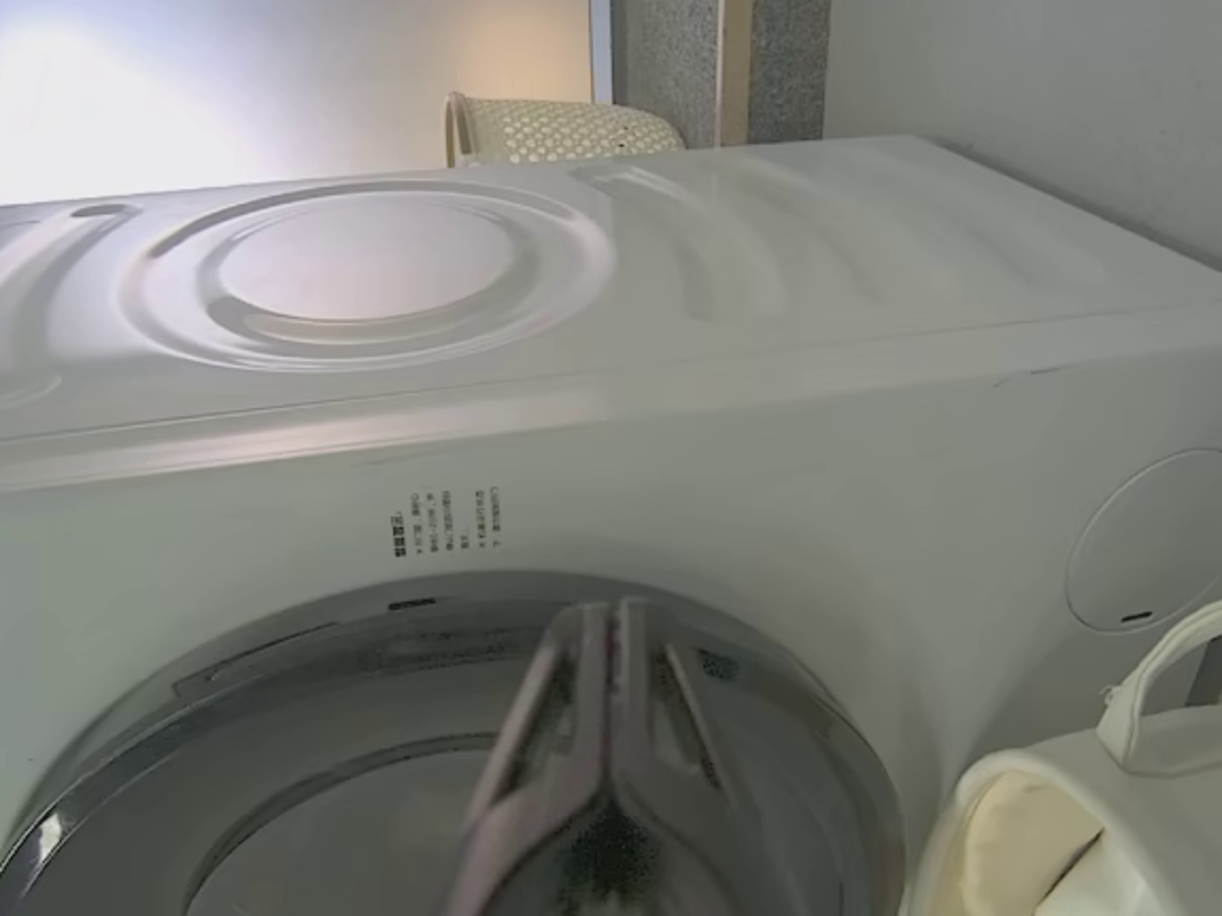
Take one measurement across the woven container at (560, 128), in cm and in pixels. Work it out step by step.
True span ≈ 24.9 cm
Edges: (445, 128), (674, 128)
Span in pixels = 674 - 445 = 229 px
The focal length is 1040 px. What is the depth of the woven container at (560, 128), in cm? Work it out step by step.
Depth = focal length × true span / span in pixels = 1040 × 24.9 / 229 = 113.1 cm
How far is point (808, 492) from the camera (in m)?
0.48
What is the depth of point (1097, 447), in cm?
50.1
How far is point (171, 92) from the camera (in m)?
1.19
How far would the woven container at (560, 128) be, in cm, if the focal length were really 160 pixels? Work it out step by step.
Depth = focal length × true span / span in pixels = 160 × 24.9 / 229 = 17.4 cm
